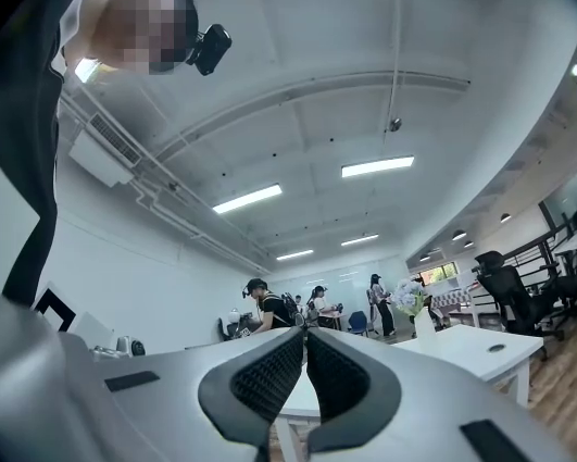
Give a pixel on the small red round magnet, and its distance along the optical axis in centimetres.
I can't see the small red round magnet here.
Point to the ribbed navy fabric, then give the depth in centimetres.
I can't see the ribbed navy fabric here.
